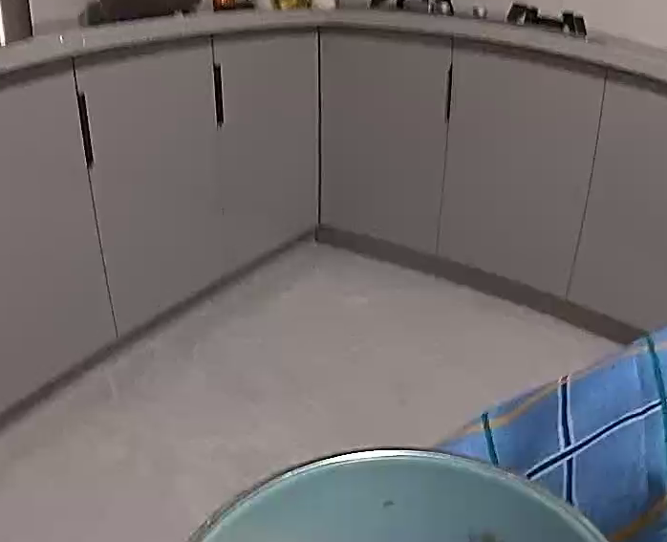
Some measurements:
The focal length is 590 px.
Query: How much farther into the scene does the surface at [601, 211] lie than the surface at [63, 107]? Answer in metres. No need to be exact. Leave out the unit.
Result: 0.4
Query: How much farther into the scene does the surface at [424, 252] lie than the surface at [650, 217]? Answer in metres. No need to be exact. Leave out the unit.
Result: 0.4
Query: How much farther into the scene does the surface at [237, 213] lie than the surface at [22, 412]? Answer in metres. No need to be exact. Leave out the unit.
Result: 0.4
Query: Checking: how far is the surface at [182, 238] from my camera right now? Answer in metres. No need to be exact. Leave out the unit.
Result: 1.4
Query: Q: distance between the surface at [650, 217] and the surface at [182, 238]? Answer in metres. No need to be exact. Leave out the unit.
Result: 1.2
